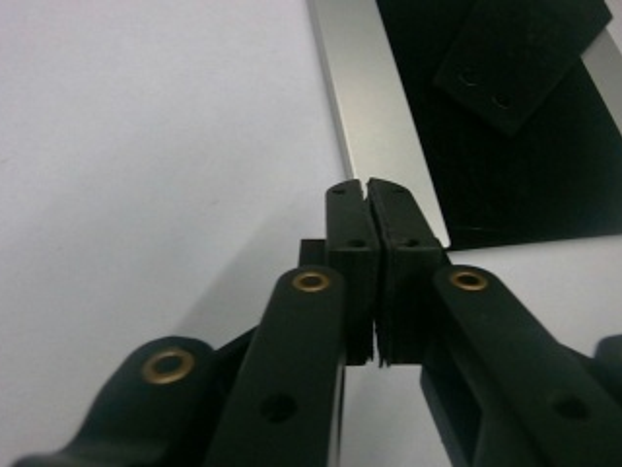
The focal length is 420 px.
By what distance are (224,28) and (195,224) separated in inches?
3.46

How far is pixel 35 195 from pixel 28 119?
0.093 ft

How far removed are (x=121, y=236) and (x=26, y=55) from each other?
0.253 feet

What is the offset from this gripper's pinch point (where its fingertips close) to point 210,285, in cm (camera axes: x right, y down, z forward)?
(-4.1, 2.0, 2.0)

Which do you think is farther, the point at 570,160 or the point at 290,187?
the point at 570,160

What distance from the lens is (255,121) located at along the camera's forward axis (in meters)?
0.15

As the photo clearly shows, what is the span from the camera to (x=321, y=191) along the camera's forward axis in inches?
5.82

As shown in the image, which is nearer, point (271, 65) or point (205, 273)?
point (205, 273)

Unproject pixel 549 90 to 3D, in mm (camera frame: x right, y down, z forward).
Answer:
(110, -66, 186)

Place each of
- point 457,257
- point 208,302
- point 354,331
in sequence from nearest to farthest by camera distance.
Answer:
point 354,331
point 208,302
point 457,257

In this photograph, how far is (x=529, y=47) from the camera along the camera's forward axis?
194mm

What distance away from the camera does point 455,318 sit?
0.07 meters

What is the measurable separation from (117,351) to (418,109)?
0.14m

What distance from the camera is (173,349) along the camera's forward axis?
0.206 feet

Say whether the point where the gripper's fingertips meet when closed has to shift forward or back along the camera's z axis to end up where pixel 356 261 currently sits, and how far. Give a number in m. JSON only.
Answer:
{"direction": "back", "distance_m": 0.025}

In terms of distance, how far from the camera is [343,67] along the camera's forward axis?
6.82 inches

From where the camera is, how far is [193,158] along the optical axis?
0.474 ft

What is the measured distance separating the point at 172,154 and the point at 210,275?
0.04 m

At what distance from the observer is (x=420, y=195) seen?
0.505 feet

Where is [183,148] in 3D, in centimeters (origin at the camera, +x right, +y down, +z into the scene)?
(-4.3, -2.9, 14.6)

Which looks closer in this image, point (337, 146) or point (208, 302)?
point (208, 302)

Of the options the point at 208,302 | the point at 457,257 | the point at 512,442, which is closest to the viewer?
the point at 512,442

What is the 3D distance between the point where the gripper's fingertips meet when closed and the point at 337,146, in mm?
57

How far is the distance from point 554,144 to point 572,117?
23 millimetres

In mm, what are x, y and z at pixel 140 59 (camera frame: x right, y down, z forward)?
(-62, -64, 158)

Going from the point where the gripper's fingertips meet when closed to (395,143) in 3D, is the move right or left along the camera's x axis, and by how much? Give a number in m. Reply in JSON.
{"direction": "right", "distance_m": 0.022}

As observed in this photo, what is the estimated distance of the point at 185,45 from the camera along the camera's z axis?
0.16 meters
